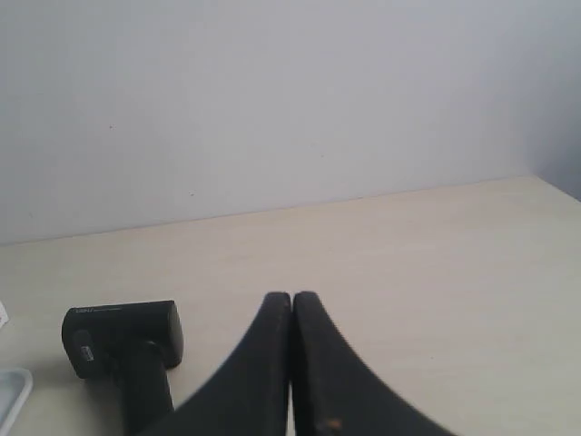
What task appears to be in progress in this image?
No clear task is evident
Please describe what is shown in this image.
A dark gripper extends over a mostly empty, pale tabletop against a plain grey background, with a black object that has a wide, rounded top standing at the left and parts of pale items at the left edge.
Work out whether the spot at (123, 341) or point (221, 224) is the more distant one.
Point (221, 224)
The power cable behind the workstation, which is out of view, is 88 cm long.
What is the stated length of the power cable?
88 cm
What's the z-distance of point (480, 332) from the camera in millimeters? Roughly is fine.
418 mm
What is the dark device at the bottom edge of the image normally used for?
Gripping and holding objects
